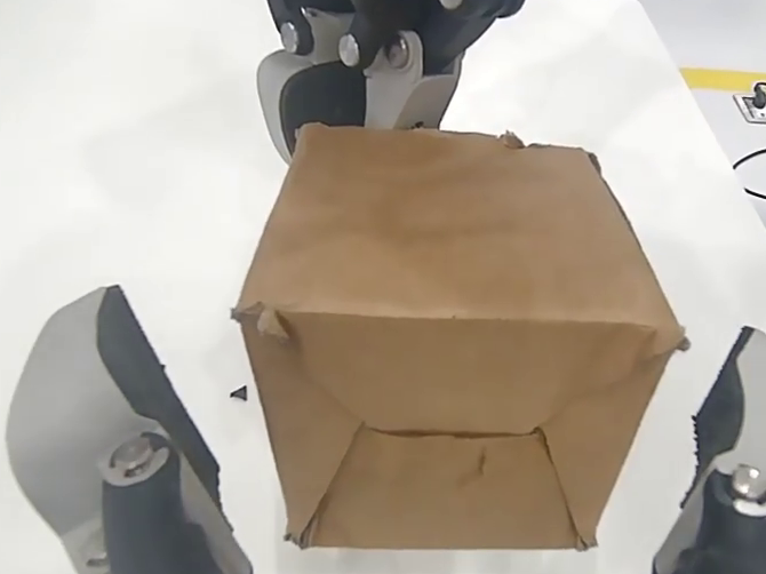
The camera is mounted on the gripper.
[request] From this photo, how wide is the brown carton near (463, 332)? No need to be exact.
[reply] 3 in
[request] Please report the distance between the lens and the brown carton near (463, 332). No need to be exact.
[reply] 4 in
